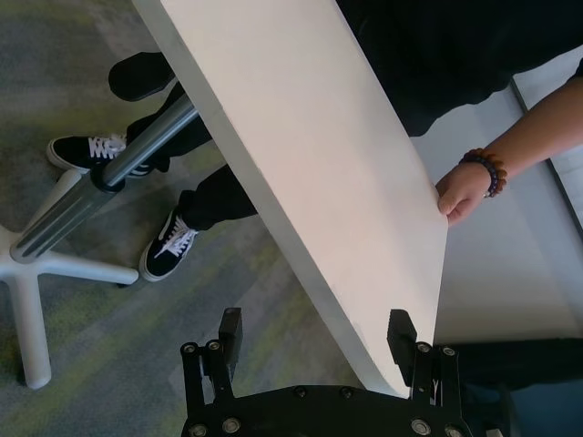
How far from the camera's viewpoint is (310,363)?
1414mm

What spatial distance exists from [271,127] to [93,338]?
833mm

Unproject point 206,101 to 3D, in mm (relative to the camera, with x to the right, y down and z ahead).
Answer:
(-45, -63, 190)

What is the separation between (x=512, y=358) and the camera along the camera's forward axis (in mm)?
1387

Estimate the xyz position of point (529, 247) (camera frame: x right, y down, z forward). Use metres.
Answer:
(0.888, 0.099, 1.327)

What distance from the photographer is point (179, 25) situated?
0.185 meters

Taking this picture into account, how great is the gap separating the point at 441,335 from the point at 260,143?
5.481ft

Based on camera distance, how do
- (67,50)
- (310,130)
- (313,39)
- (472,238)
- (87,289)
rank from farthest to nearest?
(472,238) > (67,50) > (87,289) > (313,39) > (310,130)

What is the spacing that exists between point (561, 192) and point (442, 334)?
30.24 inches

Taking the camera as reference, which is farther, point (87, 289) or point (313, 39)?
point (87, 289)

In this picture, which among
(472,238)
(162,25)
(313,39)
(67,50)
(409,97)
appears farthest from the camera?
(472,238)

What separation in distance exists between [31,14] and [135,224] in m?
0.672

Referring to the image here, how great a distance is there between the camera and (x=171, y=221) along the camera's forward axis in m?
1.050

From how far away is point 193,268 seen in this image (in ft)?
3.750

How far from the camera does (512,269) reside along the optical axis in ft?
4.537

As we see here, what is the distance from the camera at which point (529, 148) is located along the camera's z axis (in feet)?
1.705

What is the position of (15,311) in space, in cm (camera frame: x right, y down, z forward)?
(-52.9, 17.4, 68.0)

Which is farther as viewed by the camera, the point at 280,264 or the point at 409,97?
the point at 280,264

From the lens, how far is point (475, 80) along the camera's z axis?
0.572m

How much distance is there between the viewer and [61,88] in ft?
3.311

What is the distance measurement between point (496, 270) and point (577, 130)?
1049 mm

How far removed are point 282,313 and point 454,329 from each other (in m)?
0.781
